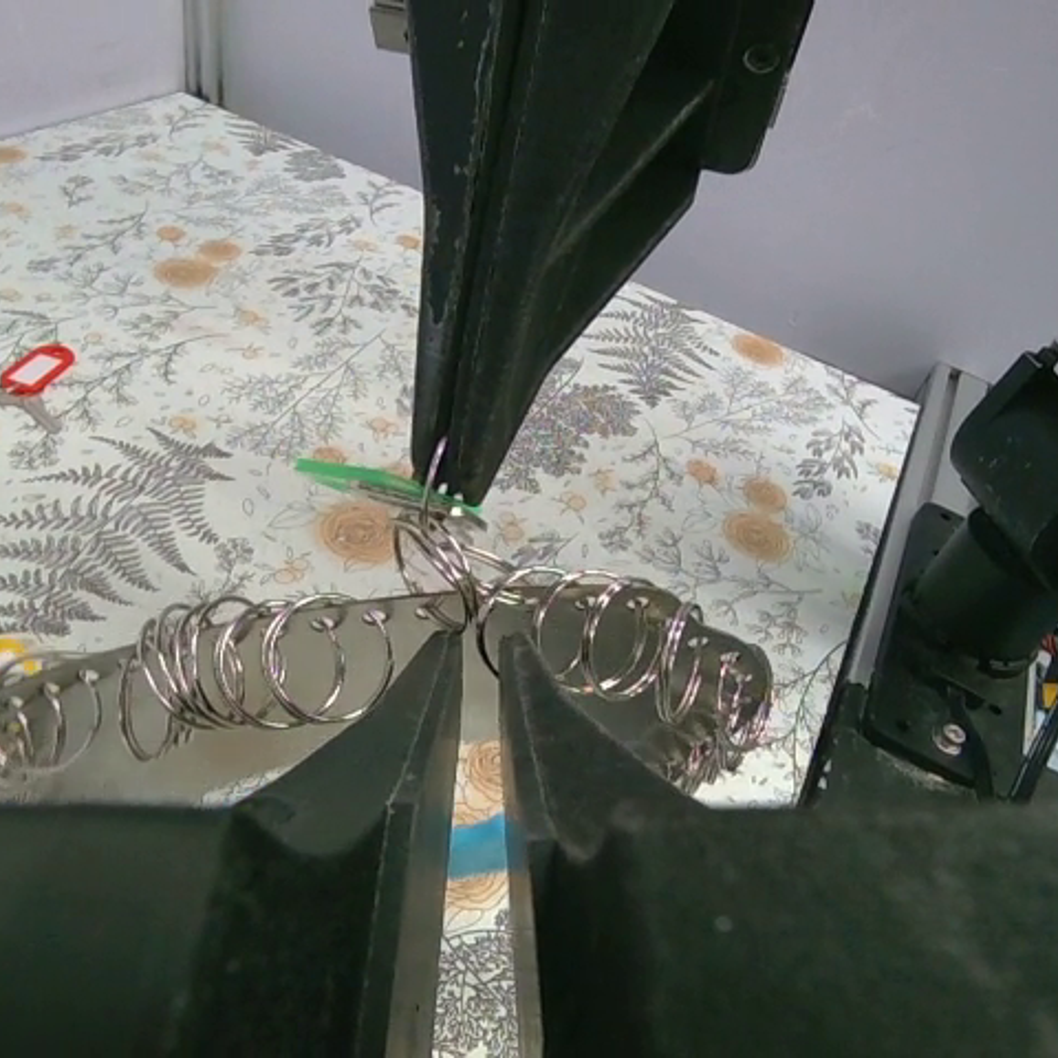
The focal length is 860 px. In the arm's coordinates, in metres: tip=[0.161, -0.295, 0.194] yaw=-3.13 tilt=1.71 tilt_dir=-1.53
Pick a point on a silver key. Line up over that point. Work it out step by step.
Silver key: pixel (34, 406)
Where the gripper would land: (368, 1022)
Offset right in the picture ≈ -0.208 m
Offset up in the picture ≈ 0.282 m
Picture right, in the arm's axes = (cos(yaw), sin(yaw)) = (cos(-3.13), sin(-3.13)) = (-1.000, -0.012)
Picture up, in the arm's axes = (-sin(yaw), cos(yaw)) = (0.012, -1.000)
Move = offset right · picture right + offset up · picture up = -0.208 · (-1.000, -0.012) + 0.282 · (0.012, -1.000) = (0.211, -0.280) m
Target = tip + move = (0.161, -0.295) + (0.211, -0.280) = (0.372, -0.575) m
Length of the move = √(0.211² + (-0.280)²) = 0.351 m
Lined up before moving (within 0.02 m)? 0.351 ≥ 0.02, so no
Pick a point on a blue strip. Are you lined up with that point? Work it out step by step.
Blue strip: pixel (479, 847)
Where the gripper would land: (368, 1022)
Offset right in the picture ≈ 0.035 m
Offset up in the picture ≈ 0.062 m
Picture right, in the arm's axes = (cos(yaw), sin(yaw)) = (cos(-3.13), sin(-3.13)) = (-1.000, -0.012)
Picture up, in the arm's axes = (-sin(yaw), cos(yaw)) = (0.012, -1.000)
Move = offset right · picture right + offset up · picture up = 0.035 · (-1.000, -0.012) + 0.062 · (0.012, -1.000) = (-0.034, -0.062) m
Target = tip + move = (0.161, -0.295) + (-0.034, -0.062) = (0.127, -0.357) m
Length of the move = √((-0.034)² + (-0.062)²) = 0.071 m
Lined up (within 0.02 m)? 0.071 ≥ 0.02, so no
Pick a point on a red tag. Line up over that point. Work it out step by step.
Red tag: pixel (42, 364)
Where the gripper would land: (368, 1022)
Offset right in the picture ≈ -0.215 m
Offset up in the picture ≈ 0.317 m
Picture right, in the arm's axes = (cos(yaw), sin(yaw)) = (cos(-3.13), sin(-3.13)) = (-1.000, -0.012)
Picture up, in the arm's axes = (-sin(yaw), cos(yaw)) = (0.012, -1.000)
Move = offset right · picture right + offset up · picture up = -0.215 · (-1.000, -0.012) + 0.317 · (0.012, -1.000) = (0.219, -0.314) m
Target = tip + move = (0.161, -0.295) + (0.219, -0.314) = (0.380, -0.609) m
Length of the move = √(0.219² + (-0.314)²) = 0.383 m
Lined up before moving (within 0.02 m)? 0.383 ≥ 0.02, so no
